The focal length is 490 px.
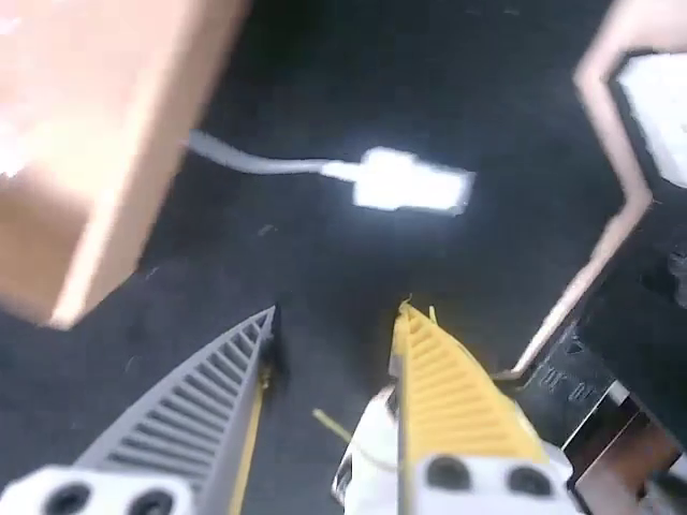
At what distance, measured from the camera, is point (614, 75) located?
201mm

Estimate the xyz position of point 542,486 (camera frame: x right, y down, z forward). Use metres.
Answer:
(0.032, 0.036, 0.074)

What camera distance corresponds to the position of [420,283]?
0.231 m

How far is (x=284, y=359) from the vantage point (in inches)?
9.73

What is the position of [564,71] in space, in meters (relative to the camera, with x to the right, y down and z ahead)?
(0.096, -0.075, 0.203)

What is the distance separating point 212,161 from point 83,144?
62mm

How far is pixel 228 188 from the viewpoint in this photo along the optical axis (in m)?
0.228

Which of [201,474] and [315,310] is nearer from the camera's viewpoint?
[201,474]

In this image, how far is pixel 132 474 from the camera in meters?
0.077

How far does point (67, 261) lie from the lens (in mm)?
219

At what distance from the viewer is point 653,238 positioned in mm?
216

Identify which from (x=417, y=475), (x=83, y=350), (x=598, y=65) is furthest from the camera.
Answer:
(x=83, y=350)

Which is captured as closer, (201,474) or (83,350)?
(201,474)

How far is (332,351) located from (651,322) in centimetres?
14.8

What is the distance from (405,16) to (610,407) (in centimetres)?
20.5

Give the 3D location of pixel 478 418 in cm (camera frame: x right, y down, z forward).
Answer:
(2.7, 3.1, 9.1)

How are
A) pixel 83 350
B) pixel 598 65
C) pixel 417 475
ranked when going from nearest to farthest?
pixel 417 475 → pixel 598 65 → pixel 83 350

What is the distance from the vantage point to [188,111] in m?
0.202

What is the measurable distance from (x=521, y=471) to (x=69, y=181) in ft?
0.760

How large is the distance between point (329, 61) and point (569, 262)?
0.139m

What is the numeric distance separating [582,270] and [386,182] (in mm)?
97

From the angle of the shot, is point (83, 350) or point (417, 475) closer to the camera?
point (417, 475)

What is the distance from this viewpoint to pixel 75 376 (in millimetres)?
259
